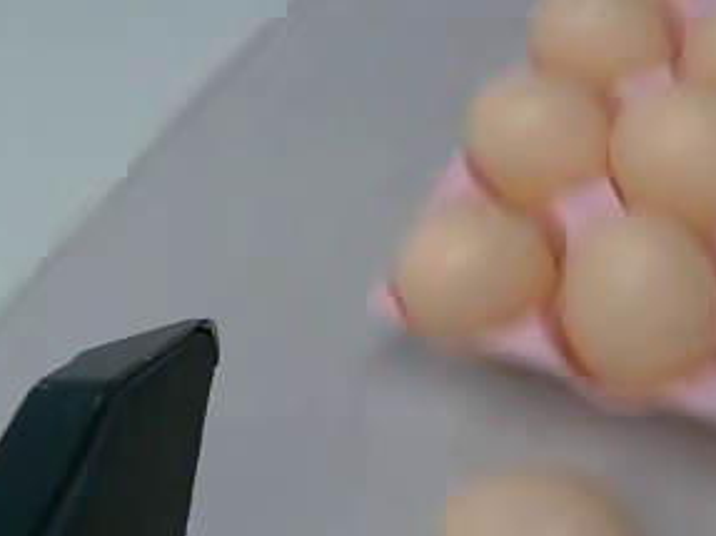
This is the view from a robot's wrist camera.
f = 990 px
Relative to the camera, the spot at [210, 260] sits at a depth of 0.32 m.
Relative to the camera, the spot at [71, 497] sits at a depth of 0.07 m.
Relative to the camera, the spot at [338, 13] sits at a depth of 0.40 m.
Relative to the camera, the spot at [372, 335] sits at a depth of 0.28 m.
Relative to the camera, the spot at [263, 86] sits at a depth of 0.38 m.
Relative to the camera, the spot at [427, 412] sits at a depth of 0.26 m.
